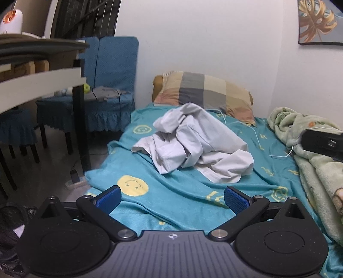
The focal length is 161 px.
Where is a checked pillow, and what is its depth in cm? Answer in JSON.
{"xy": [204, 92], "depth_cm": 107.4}
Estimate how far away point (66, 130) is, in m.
0.957
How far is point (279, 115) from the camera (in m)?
0.858
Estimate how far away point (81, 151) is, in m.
0.815
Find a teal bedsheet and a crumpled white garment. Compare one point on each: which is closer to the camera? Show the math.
Teal bedsheet: pixel (171, 192), depth: about 33.9 cm
Crumpled white garment: pixel (197, 145), depth: about 40.2 cm
Compare the depths: 33.9 < 40.2
Closer: teal bedsheet
